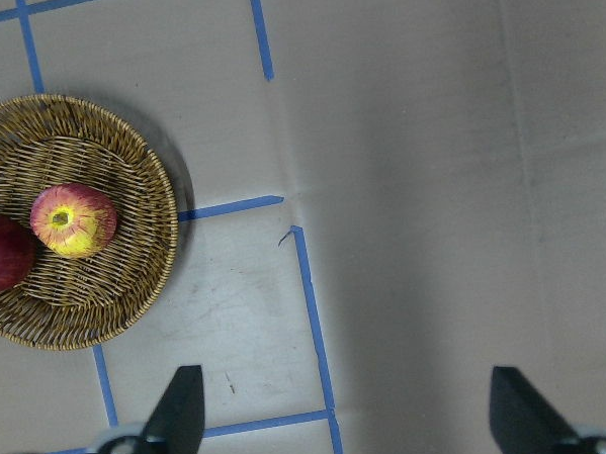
Find the distance between the spot at pixel <322, 202> and the camera. Answer in cm. Just the number. 48.5
Could you estimate how far the spot at pixel <279, 292> is from the camera in cm? Just the number. 49.8
What depth does the camera see the spot at pixel <358, 94> at in cm? Just the number. 47.0
What depth would a depth sensor at the camera report for the spot at pixel <169, 69> in cm? Just the number. 47.2
